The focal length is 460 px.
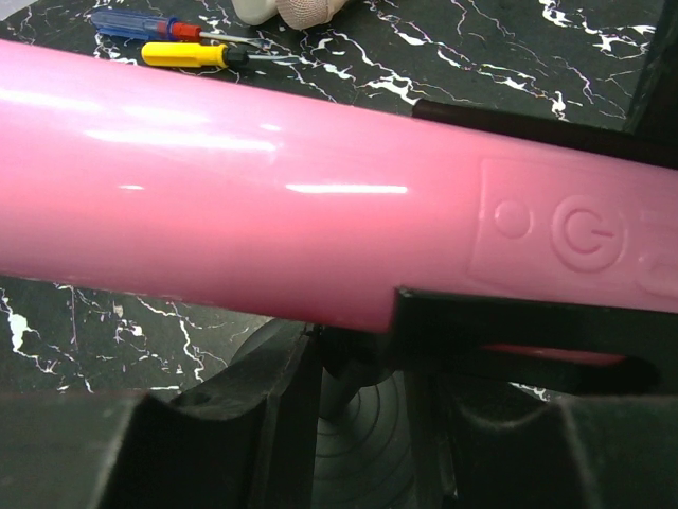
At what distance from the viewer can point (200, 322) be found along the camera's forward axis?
0.29 m

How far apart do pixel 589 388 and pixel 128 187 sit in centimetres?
6.8

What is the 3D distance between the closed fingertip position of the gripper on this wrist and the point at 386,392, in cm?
11.2

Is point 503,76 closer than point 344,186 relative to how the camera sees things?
No

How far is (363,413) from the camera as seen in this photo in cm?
24.1

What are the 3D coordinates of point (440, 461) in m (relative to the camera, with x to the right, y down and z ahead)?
(0.016, 0.033, 0.071)

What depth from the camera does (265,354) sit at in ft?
0.33

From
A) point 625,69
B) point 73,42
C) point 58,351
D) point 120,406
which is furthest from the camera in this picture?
point 73,42

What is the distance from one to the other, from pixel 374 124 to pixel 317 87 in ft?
1.13

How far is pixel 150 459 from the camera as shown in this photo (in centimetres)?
3.8

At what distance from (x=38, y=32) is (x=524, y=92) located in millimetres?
478

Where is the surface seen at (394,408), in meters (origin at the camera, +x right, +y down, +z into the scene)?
(0.030, 0.082, 0.241)

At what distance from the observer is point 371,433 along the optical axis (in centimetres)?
23.6

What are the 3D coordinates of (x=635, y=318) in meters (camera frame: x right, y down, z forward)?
(0.037, 0.008, 0.055)

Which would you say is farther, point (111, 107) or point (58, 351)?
point (58, 351)

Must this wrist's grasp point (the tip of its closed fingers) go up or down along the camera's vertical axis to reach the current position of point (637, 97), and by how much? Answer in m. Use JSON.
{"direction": "up", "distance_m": 0.051}

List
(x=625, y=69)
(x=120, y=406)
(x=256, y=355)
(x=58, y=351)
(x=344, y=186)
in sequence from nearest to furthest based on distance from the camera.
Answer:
(x=120, y=406) → (x=344, y=186) → (x=256, y=355) → (x=58, y=351) → (x=625, y=69)

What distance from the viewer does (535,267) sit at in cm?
5.5

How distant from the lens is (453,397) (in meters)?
0.07

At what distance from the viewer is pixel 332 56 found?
15.67 inches

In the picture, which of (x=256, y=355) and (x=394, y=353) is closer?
(x=394, y=353)

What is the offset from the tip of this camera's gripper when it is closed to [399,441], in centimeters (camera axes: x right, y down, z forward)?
(2.3, 7.7, 8.4)

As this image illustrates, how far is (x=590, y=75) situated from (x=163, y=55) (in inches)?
14.12

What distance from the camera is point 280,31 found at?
16.76 inches

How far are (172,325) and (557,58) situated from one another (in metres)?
0.35

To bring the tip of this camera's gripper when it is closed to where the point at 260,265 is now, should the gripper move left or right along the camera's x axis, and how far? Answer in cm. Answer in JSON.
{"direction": "left", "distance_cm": 1.8}
